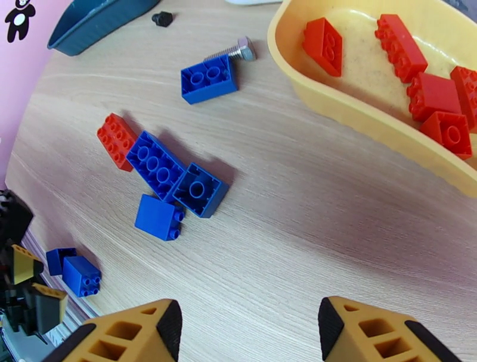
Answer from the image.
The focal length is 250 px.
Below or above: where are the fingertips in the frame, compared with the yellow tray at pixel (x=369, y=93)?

below

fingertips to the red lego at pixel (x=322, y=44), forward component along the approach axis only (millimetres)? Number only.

138

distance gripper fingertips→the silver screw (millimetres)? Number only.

204

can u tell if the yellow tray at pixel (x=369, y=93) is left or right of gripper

right

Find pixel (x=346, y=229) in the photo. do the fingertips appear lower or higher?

lower

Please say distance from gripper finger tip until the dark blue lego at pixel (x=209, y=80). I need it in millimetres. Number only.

189

